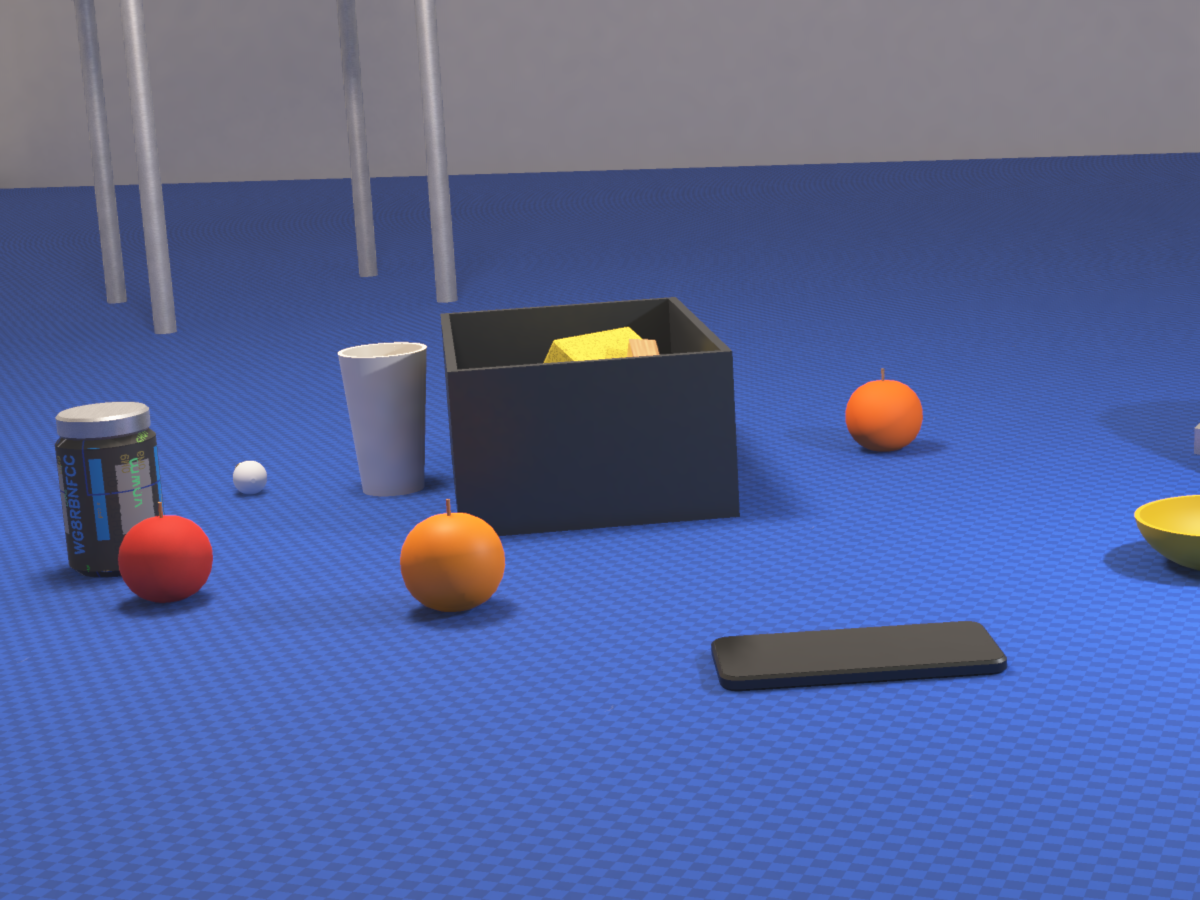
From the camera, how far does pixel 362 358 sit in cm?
149.7

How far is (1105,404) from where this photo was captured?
5.621ft

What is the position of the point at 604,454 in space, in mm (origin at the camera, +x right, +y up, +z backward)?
(3, -3, -1380)

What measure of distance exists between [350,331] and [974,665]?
1500mm

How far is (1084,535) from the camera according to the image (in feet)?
4.25

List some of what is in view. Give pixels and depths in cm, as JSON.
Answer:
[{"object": "cup", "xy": [387, 414], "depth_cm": 150.8}, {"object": "phone", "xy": [856, 656], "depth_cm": 105.4}]

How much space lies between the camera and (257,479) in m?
1.55

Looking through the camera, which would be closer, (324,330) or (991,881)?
(991,881)

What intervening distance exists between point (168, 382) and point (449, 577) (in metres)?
1.03

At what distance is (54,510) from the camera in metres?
1.55

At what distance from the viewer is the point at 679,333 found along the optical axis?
1604 millimetres

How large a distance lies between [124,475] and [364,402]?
239 millimetres

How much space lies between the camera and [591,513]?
138.8 cm

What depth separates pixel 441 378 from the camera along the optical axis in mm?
2046

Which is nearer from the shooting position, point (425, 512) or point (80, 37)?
point (425, 512)

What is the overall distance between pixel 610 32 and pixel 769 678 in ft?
13.14

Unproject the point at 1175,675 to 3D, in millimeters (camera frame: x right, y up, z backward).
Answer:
(299, -117, -1019)

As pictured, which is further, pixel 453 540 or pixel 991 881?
pixel 453 540
